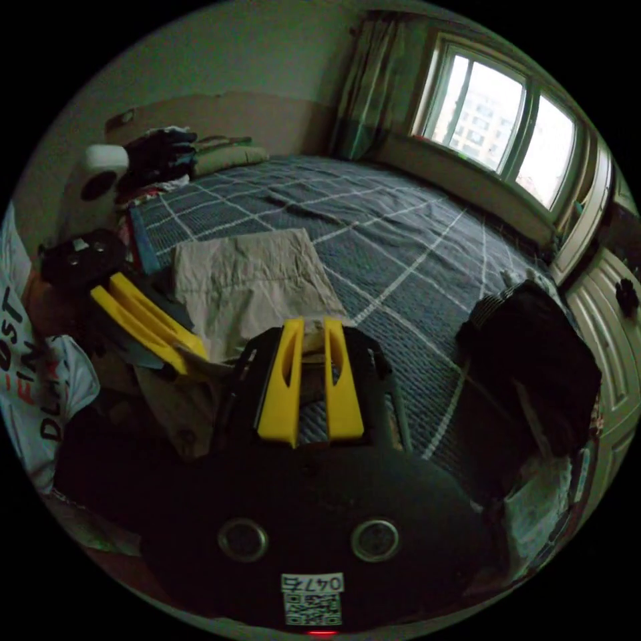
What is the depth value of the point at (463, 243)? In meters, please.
0.559 m
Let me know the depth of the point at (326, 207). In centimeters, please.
49.4 cm
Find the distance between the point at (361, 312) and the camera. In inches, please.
11.1 in
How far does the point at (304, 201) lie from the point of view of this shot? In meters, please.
0.500 m
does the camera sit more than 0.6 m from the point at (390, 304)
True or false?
false
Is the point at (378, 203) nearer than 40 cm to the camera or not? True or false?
false
